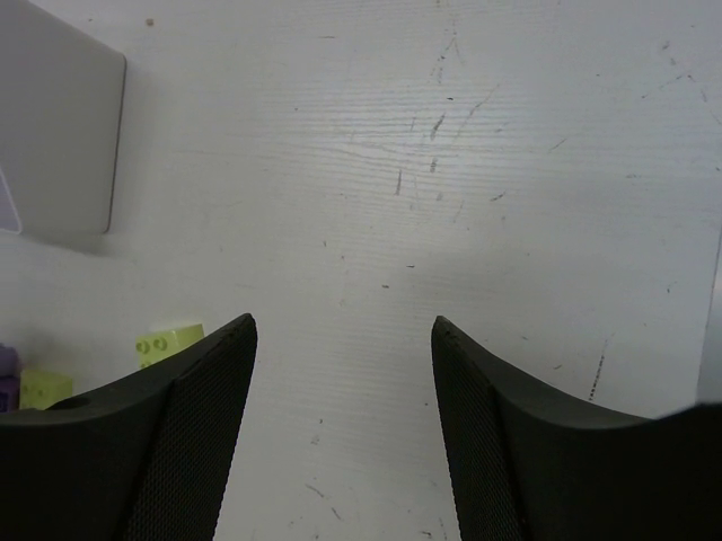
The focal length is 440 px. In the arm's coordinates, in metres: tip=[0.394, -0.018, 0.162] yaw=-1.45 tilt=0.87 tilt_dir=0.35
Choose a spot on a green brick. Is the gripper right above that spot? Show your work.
Green brick: pixel (43, 388)
Going straight down, the gripper lands at: (410, 292)
Offset right in the picture ≈ -0.298 m
Offset up in the picture ≈ -0.088 m
Picture right, in the arm's axes = (cos(yaw), sin(yaw)) = (cos(-1.45), sin(-1.45)) = (0.121, -0.993)
Picture up, in the arm's axes = (-sin(yaw), cos(yaw)) = (0.993, 0.121)
Move = offset right · picture right + offset up · picture up = -0.298 · (0.121, -0.993) + (-0.088) · (0.993, 0.121) = (-0.123, 0.285) m
New position = tip + move = (0.394, -0.018) + (-0.123, 0.285) = (0.271, 0.267) m
Length of the move = √((-0.123)² + 0.285²) = 0.310 m
Lined up (within 0.02 m)? 0.310 ≥ 0.02, so no
